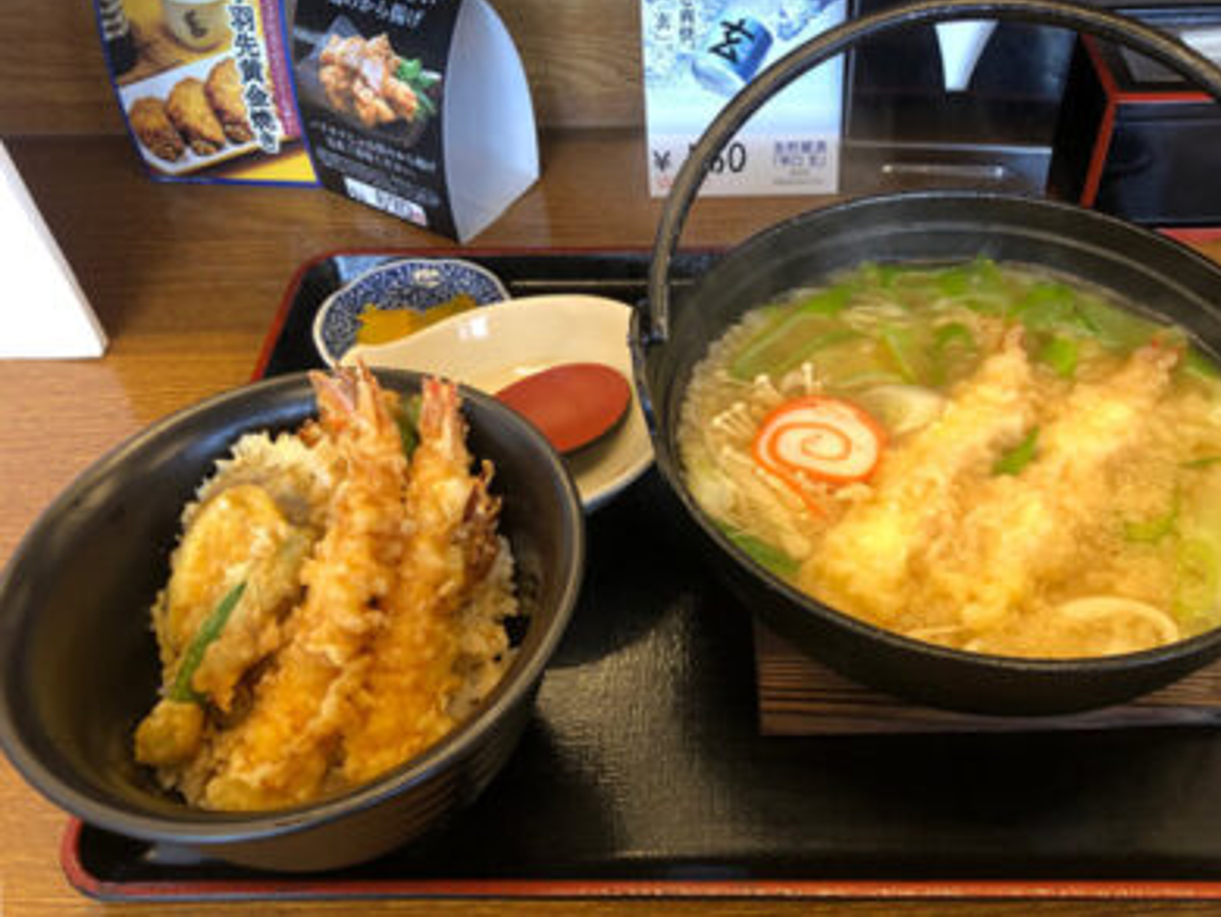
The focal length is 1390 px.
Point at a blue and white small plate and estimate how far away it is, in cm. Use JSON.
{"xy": [399, 295], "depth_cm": 52.4}
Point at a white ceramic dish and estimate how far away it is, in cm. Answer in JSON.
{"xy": [530, 352], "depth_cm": 50.6}
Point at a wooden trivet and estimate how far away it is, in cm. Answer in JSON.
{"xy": [881, 712], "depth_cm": 38.9}
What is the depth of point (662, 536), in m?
0.450
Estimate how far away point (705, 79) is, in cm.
55.2
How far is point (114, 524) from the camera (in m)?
0.378
